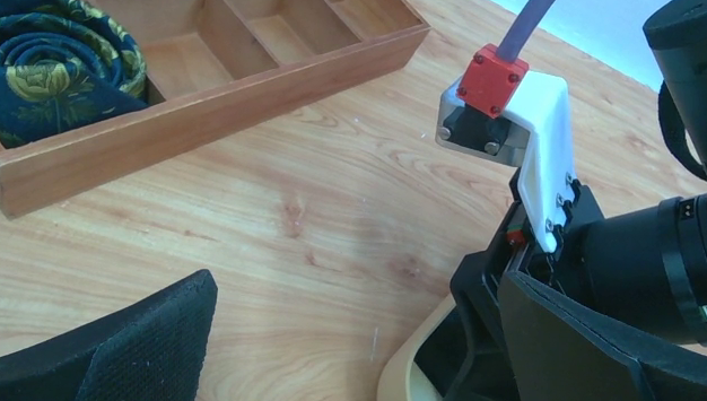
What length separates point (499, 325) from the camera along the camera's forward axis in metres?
0.192

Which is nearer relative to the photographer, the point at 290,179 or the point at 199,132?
the point at 199,132

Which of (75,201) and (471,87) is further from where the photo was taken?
(75,201)

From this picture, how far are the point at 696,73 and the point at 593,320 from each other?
9.0 centimetres

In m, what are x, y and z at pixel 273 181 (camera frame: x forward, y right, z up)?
(0.333, -0.054, 0.013)

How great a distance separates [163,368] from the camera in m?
0.109

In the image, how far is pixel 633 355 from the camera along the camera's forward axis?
0.081 meters

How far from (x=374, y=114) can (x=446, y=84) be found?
113 mm

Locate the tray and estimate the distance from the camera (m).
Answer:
(404,398), 0.242 m

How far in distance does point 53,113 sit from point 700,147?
26.5 cm

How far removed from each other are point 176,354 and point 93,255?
16.7 centimetres

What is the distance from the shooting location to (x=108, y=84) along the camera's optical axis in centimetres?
23.9

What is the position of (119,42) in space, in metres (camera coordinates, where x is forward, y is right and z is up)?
(0.269, -0.128, 0.086)

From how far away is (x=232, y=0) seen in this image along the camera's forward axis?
36.8 cm

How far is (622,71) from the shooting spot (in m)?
0.723

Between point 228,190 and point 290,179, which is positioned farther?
point 290,179

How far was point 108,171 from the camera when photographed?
0.890 feet

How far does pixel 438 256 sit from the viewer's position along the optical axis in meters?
0.360
